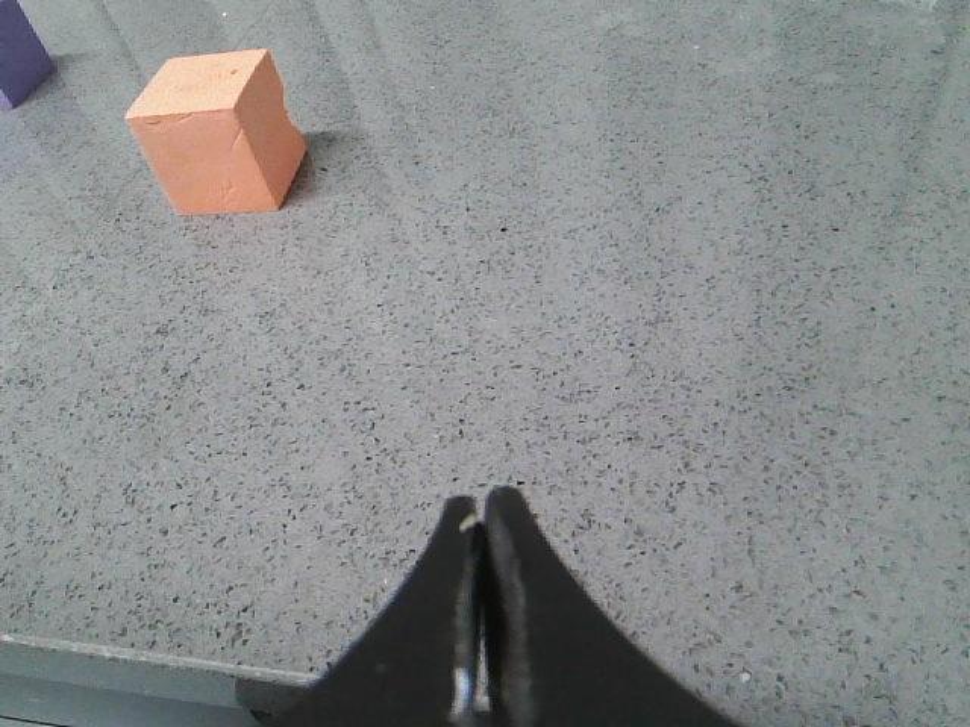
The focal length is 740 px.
- Which side of the orange cube at pixel (223, 147), right or left from the camera's view, can a gripper come in from sideways with no risk of bumping the purple cube at pixel (25, 61)?
- Right.
- Does a push to the left in the image carry the orange cube at pixel (223, 147) away from or toward the purple cube at pixel (25, 61)?
- Toward.
